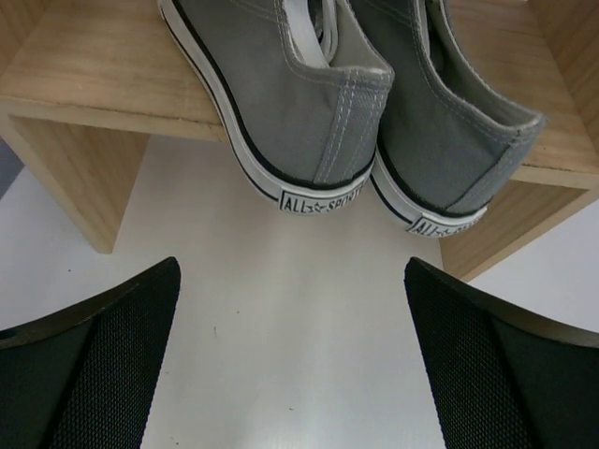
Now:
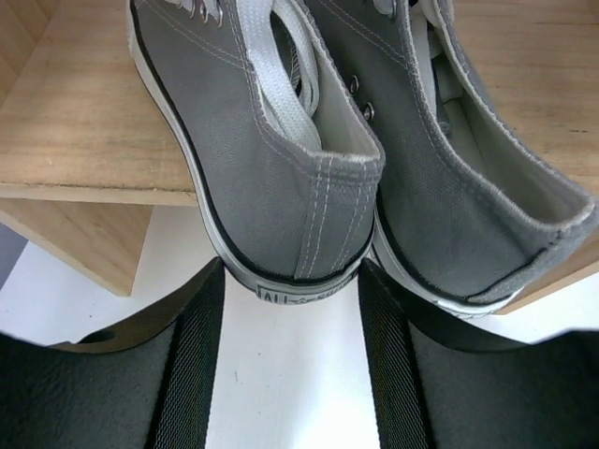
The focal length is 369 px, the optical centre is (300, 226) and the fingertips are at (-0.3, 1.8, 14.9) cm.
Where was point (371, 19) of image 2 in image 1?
out of view
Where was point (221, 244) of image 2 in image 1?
[250, 159]
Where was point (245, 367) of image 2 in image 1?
[225, 323]
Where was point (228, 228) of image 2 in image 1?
[258, 144]
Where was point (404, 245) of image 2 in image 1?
[399, 166]
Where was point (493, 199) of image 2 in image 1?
[473, 115]
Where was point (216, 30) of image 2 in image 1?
out of view
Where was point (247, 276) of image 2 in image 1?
[273, 184]
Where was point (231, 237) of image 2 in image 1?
[260, 150]
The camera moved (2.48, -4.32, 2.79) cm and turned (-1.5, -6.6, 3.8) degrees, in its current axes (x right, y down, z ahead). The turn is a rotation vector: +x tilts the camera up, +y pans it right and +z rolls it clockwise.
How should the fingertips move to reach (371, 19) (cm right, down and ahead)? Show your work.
Match in image 1: out of view, so can't triangulate
Depth ≈ 13.8 cm
Right of the camera ≈ 2.7 cm
Down from the camera ≈ -7.9 cm
Offset = (right, down, depth) - fingertips = (2.7, -7.9, 13.8) - (-0.3, 1.8, 14.9) = (3.0, -9.7, -1.1) cm
Between the fingers? no
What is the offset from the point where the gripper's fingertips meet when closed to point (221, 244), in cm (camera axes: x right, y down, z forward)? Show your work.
Match in image 1: (250, 159)
Lens distortion: small
Corrected for the turn = (250, 159) rotated by (1.5, 6.6, -3.8) degrees = (288, 152)
Shift in y = 152 - 244 = -92 px
Pixels from centre = 152 - 226 = -74 px
Depth = (focal length × move down - pixels from centre × move ahead) / shift = (369 × (-4.32) - (-74) × 2.79) / (-92) = (-1594.08 - (-206.46)) / (-92) = -1387.62 / (-92) = 15.1 cm
Right of the camera = (x - centre x) × depth / focal length = (221 - 300) × 15.1 / 369 = -3.2 cm
Down from the camera = (y - centre y) × depth / focal length = (244 - 226) × 15.1 / 369 = 0.7 cm
Offset = (right, down, depth) - fingertips = (-3.2, 0.7, 15.1) - (-0.3, 1.8, 14.9) = (-2.9, -1.1, 0.2) cm
Between the fingers? maybe
